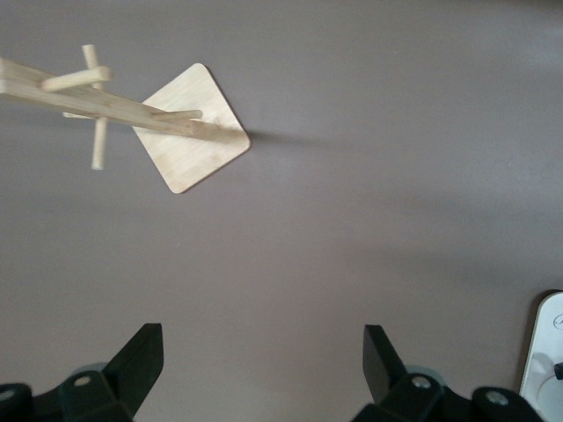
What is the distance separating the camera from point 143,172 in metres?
0.593

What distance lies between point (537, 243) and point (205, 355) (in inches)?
22.86

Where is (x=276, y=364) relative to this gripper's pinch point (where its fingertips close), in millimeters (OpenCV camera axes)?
(-3, 203, 437)

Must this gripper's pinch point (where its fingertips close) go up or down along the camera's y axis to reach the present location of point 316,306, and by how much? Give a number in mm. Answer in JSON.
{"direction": "down", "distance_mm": 93}

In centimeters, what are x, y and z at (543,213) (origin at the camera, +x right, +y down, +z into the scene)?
(38.7, -0.2, 50.5)

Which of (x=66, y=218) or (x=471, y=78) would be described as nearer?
(x=471, y=78)

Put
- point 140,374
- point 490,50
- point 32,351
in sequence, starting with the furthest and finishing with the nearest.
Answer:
point 32,351 → point 490,50 → point 140,374

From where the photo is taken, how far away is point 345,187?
0.544 meters

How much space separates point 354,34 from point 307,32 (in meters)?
0.071

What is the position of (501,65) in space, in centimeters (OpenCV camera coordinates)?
(31.4, -21.6, 48.8)

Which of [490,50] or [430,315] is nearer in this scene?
[490,50]

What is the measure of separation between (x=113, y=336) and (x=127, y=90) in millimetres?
452

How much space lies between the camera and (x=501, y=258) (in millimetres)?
522

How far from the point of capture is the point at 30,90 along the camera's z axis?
0.261 m

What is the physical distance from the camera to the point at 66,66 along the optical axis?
1.932ft

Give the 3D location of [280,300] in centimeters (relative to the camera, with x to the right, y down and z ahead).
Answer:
(-0.7, 14.7, 58.5)

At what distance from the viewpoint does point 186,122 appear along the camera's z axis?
0.530 meters

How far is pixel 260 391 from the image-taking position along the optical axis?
614 millimetres

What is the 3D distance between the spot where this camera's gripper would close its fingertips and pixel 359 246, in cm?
41.1

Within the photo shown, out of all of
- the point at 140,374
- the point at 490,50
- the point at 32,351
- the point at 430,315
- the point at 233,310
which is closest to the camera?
the point at 140,374

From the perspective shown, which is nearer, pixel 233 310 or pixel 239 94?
pixel 239 94

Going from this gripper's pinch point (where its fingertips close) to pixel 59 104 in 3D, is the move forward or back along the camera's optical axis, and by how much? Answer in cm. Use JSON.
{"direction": "forward", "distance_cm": 12.4}

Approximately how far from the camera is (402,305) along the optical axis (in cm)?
55.5

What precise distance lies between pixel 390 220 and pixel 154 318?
45.5 centimetres

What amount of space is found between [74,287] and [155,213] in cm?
22.9

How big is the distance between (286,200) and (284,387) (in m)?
0.334

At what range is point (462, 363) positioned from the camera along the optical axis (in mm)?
552
